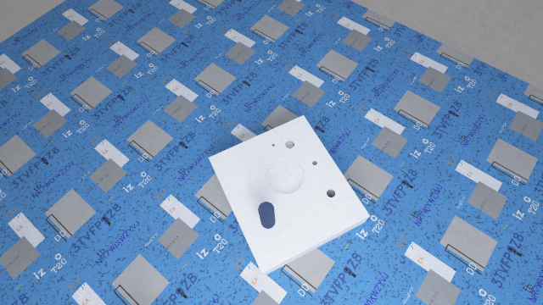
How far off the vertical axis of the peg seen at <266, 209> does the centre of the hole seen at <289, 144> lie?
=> 11.5cm
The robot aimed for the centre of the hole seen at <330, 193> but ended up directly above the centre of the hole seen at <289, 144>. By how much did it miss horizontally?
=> 9.1cm
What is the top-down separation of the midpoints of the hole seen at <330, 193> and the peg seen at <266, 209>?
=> 9.1cm
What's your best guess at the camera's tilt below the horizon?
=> 63°
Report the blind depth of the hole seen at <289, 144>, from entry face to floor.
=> 1.2cm
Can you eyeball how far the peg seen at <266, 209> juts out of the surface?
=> 5.1cm
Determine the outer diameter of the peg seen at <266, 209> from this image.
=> 1.8cm
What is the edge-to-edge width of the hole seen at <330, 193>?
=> 1.1cm
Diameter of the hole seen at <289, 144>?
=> 1.3cm
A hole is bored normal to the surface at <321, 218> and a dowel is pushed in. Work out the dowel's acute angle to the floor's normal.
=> 0°
